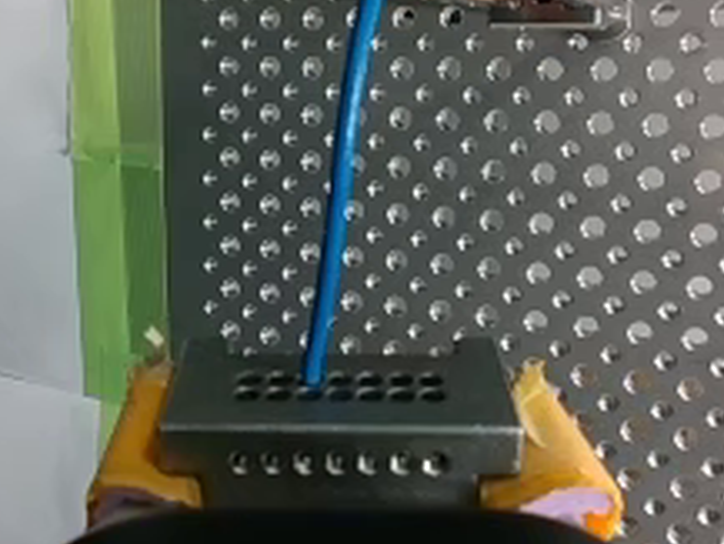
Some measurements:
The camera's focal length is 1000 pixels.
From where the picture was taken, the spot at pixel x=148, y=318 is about 477 mm away.
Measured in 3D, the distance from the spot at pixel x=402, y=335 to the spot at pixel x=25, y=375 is 208 mm.
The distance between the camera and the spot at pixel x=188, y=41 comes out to 442 mm.
